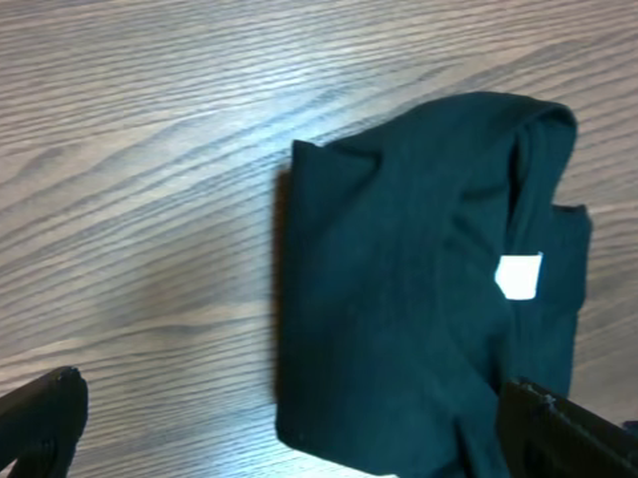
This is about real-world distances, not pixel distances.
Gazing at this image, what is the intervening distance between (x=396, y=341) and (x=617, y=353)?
0.697ft

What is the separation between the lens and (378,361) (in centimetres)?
22.6

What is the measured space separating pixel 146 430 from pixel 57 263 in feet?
0.399

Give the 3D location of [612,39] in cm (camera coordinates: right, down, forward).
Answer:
(21.1, -14.4, 32.1)

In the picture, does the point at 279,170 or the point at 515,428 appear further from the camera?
the point at 279,170

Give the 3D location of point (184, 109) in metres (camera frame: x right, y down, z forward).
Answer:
(-0.086, -0.083, 0.271)

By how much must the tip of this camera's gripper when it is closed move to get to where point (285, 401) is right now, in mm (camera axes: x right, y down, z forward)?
(-14, 61, 156)

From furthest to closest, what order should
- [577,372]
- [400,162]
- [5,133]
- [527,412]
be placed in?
1. [577,372]
2. [5,133]
3. [400,162]
4. [527,412]

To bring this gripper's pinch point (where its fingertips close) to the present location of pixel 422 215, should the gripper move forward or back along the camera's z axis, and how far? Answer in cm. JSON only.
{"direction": "forward", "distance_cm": 12.7}

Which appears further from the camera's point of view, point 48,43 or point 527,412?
point 48,43

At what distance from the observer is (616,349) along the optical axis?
1.082 feet

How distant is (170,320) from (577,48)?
0.340 meters

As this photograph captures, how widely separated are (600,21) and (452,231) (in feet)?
0.723

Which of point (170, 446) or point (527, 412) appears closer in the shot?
point (527, 412)

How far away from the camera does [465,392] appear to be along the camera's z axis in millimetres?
234

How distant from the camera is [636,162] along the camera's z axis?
0.327m

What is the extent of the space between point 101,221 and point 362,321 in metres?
0.173

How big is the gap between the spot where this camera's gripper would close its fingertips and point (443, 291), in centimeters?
15.1

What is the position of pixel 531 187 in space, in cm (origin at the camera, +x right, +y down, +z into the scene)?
(11.8, -2.9, 24.6)

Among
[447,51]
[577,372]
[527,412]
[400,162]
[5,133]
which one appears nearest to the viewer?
[527,412]

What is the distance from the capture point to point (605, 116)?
322mm

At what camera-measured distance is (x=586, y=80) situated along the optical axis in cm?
31.8

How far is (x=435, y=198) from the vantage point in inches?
8.76

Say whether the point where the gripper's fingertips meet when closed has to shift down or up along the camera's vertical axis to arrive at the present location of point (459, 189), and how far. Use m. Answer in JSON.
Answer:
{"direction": "up", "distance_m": 0.060}

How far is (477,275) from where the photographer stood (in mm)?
237

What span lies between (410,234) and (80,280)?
0.202m

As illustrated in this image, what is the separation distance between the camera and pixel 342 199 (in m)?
0.223
